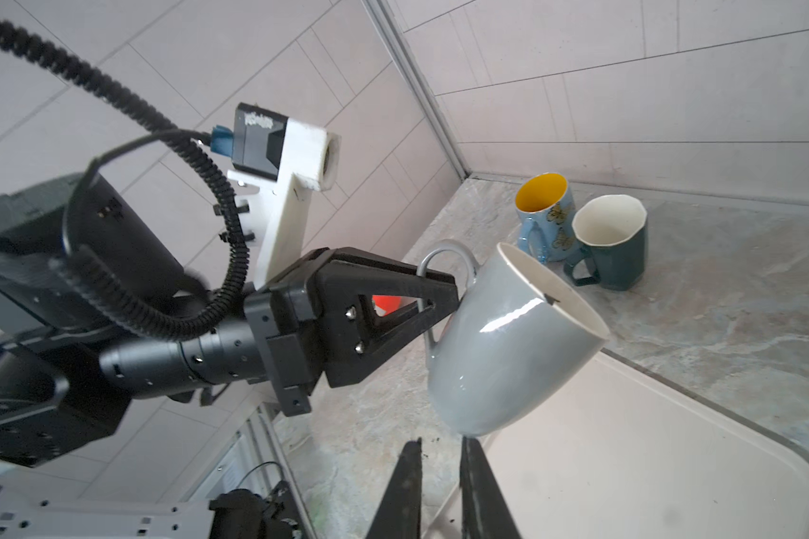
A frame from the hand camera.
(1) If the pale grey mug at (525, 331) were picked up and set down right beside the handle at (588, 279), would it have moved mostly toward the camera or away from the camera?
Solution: away from the camera
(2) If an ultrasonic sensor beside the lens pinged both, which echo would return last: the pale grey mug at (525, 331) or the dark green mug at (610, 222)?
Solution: the dark green mug
